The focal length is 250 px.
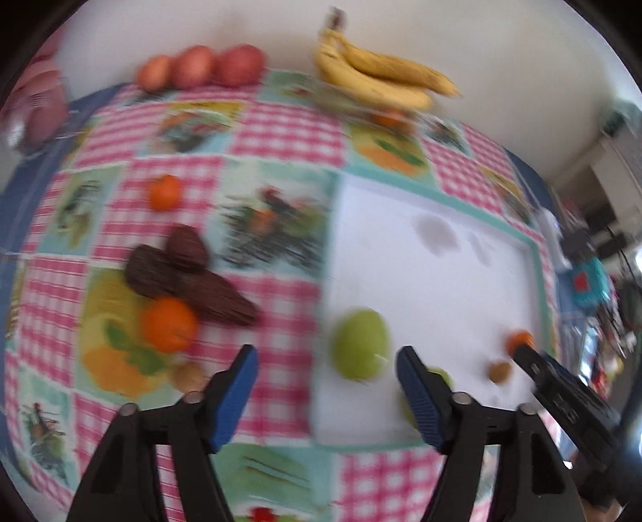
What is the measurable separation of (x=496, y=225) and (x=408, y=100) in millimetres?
184

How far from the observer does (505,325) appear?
0.220m

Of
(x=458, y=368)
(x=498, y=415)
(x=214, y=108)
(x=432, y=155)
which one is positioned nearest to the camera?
(x=498, y=415)

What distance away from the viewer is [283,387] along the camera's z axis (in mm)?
162

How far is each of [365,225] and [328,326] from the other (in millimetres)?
95

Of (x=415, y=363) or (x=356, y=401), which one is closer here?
(x=415, y=363)

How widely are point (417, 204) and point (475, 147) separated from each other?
26.1 cm

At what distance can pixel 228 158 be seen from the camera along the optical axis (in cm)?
20.7

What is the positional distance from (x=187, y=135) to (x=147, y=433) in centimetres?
27.6

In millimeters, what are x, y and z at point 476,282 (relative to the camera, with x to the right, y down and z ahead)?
(159, 0, 225)

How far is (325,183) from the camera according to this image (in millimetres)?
221

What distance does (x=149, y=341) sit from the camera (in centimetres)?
12.7

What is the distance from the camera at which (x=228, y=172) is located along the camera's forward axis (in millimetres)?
203

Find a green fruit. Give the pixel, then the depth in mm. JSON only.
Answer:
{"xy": [361, 343], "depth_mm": 147}

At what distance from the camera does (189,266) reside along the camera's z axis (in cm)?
15.5

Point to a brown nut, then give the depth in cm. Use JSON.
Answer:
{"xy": [188, 376], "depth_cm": 13.3}

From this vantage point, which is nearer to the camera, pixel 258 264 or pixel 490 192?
pixel 258 264

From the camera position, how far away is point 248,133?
22.1 cm

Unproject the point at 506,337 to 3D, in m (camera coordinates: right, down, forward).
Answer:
(0.202, 0.060, 0.216)
